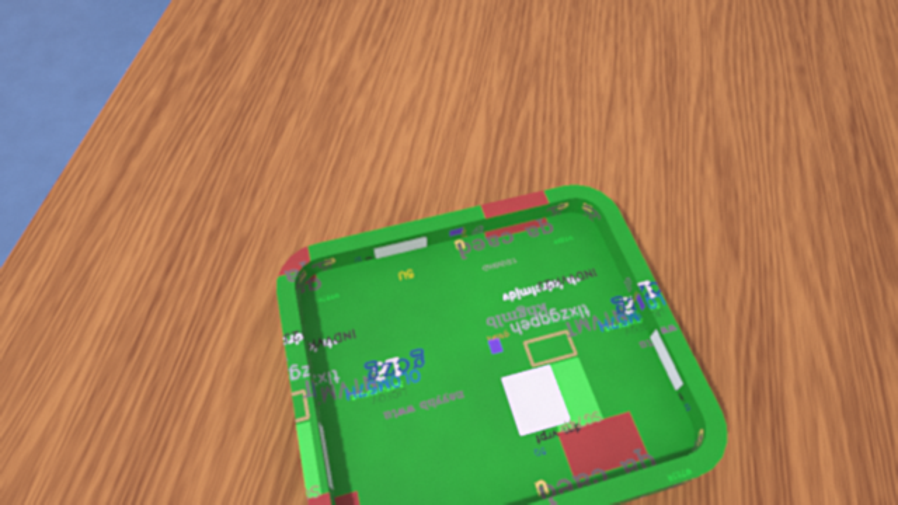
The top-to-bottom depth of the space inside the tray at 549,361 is 0.014 m.
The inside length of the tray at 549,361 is 0.159 m.
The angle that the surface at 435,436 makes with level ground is 0 deg.
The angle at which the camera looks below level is 60 deg.
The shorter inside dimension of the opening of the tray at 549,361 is 0.135 m.
